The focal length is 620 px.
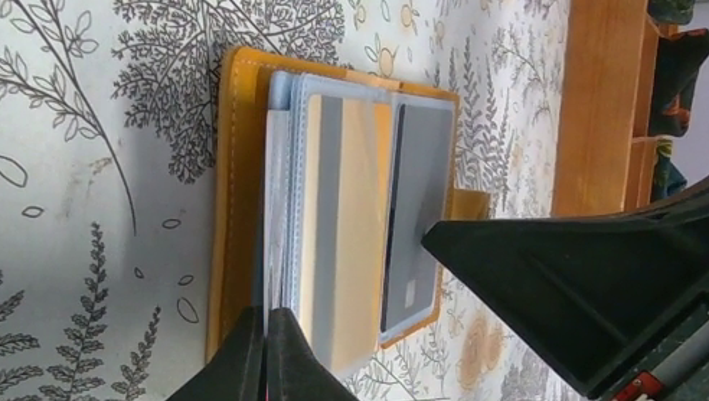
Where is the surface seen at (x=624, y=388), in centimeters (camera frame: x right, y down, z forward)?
(9.1, 6.4, 21.8)

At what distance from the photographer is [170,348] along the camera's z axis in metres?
0.147

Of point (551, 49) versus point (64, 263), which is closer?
point (64, 263)

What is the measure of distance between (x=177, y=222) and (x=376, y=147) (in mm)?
83

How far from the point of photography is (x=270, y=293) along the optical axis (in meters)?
0.163

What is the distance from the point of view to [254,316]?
0.133 m

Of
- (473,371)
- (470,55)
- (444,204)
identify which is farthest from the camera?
(473,371)

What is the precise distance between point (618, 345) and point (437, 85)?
0.414ft

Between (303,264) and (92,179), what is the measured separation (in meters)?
0.068

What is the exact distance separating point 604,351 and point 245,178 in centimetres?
14.8

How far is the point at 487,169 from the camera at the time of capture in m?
0.350

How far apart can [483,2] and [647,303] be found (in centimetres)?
16.5

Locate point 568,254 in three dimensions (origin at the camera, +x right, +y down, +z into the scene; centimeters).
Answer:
(7.7, 2.0, 23.5)

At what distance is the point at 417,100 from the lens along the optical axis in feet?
0.780

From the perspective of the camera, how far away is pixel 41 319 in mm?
115

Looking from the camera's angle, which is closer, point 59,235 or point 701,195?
point 59,235

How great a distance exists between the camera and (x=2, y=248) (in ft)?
0.352

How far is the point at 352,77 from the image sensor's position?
207 mm

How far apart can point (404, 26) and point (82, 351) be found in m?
0.172

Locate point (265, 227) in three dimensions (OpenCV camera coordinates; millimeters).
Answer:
(-24, 7, 161)

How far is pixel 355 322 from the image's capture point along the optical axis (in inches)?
8.14

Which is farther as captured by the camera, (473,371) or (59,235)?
(473,371)

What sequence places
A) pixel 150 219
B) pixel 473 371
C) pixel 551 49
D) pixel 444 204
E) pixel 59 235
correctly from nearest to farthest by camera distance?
pixel 59 235
pixel 150 219
pixel 444 204
pixel 473 371
pixel 551 49
